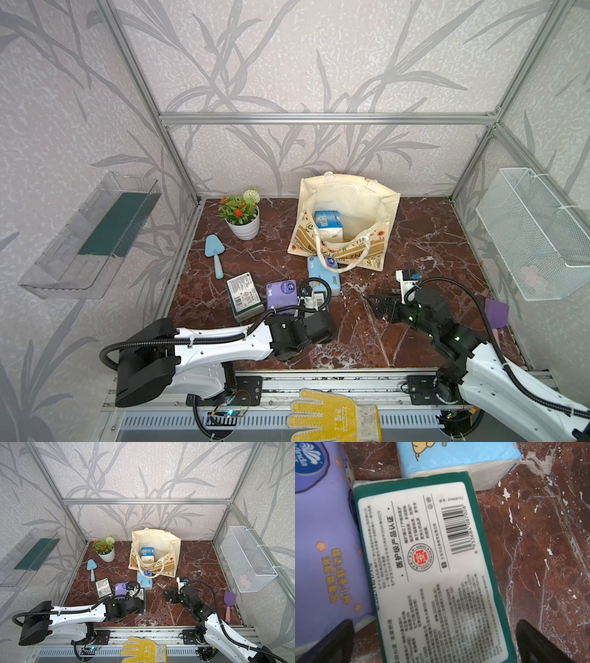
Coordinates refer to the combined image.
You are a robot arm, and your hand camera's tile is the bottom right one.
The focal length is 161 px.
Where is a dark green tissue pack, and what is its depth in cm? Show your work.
Position in the image: (431, 570)
Endpoints: (371, 593), (493, 569)
Size in the image = √((493 - 371)² + (593 - 569)²) = 124 px
Actual size ≈ 8.3 cm
Distance = focal length · actual size / size in the image = 161 · 8.3 / 124 = 10.8 cm
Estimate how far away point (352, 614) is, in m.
0.095
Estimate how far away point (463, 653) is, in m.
0.101
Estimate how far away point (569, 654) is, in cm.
17.4
